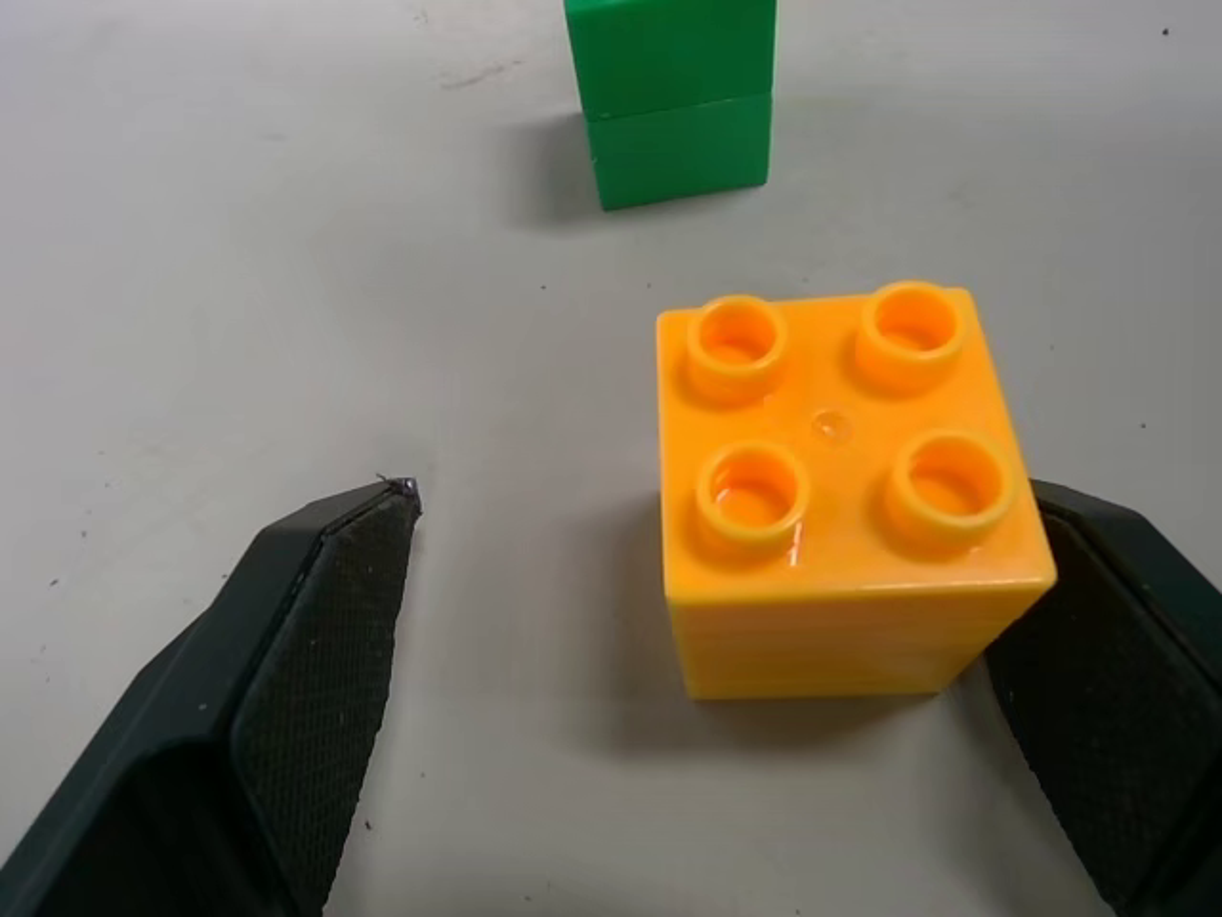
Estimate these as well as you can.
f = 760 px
Q: The yellow-orange cube width? Use cm. Answer in JSON.
A: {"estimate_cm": 3.4}
Q: Give me the range from the camera to the yellow-orange cube. Use cm. Answer in JSON.
A: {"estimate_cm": 7.1}
